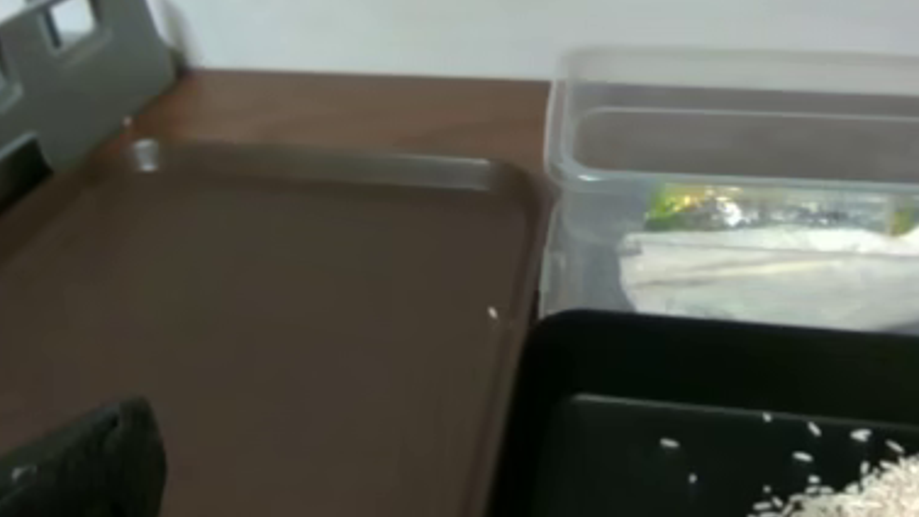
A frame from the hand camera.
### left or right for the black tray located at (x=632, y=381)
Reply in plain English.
To grasp the black tray located at (x=632, y=381), the jaws have to slide right.

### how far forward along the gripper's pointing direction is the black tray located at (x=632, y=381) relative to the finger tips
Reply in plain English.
The along-axis distance from the fingertips to the black tray located at (x=632, y=381) works out to 19.7 centimeters.

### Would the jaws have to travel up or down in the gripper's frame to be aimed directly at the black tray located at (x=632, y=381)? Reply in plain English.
For pointing at the black tray located at (x=632, y=381), the required vertical shift in the gripper's own frame is down.

